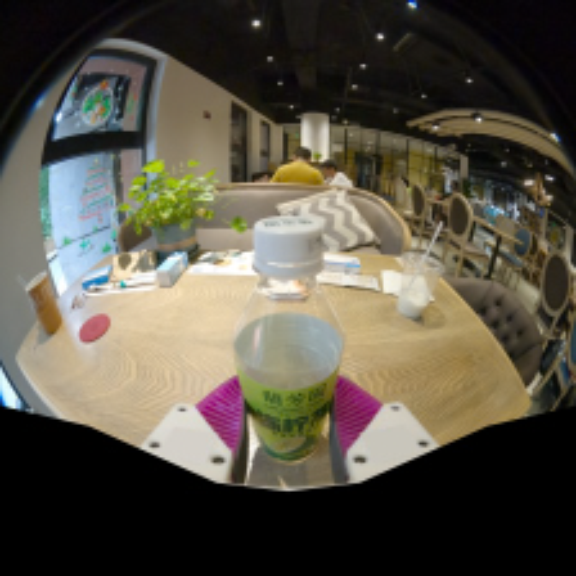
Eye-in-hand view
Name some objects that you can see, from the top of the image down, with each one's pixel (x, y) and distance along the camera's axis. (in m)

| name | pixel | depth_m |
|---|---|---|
| round back chair | [417, 196] | 2.430 |
| gray sofa | [255, 201] | 1.474 |
| green potted plant | [171, 204] | 0.486 |
| round back chair | [459, 214] | 1.763 |
| zigzag patterned pillow | [345, 227] | 1.252 |
| blue tissue box | [168, 273] | 0.458 |
| clear plastic cup | [420, 279] | 0.347 |
| white paper | [392, 281] | 0.510 |

